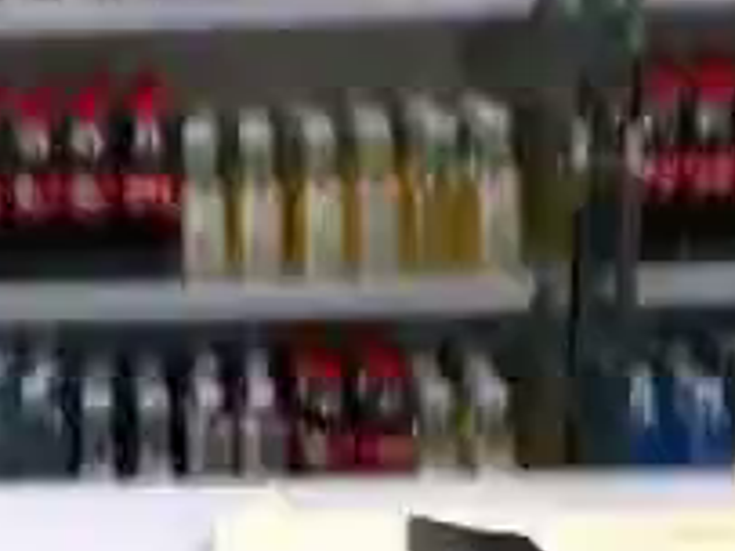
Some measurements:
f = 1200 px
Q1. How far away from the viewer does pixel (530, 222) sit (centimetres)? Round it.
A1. 156

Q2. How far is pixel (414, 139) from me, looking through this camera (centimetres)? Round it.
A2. 155

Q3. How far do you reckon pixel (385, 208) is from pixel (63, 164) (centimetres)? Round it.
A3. 40

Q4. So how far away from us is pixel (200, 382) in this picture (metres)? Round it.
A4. 1.58

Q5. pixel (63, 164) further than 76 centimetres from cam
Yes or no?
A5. Yes

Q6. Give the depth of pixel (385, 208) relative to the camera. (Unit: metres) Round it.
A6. 1.52

